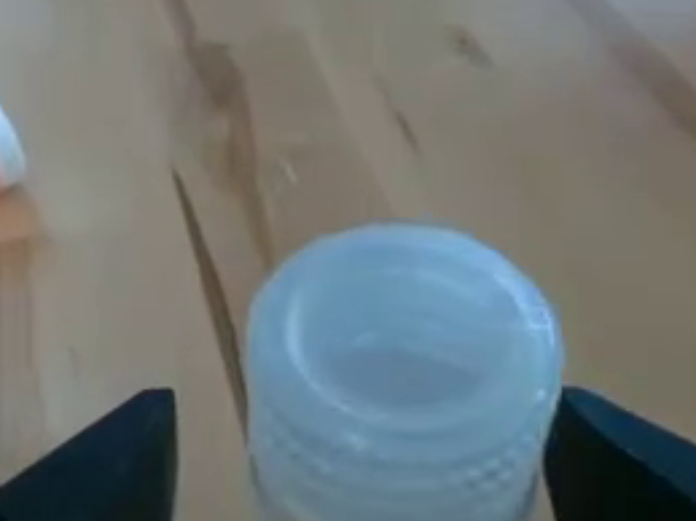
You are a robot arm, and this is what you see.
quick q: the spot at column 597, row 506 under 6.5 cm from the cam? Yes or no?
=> No.
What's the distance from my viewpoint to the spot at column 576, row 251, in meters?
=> ~0.202 m.
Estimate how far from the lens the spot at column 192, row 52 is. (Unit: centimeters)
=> ~26.5 cm.
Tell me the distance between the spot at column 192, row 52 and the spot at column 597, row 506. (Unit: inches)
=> ~8.2 in.
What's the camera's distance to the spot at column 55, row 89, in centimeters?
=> ~25.0 cm.
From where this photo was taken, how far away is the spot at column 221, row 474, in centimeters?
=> ~15.8 cm.
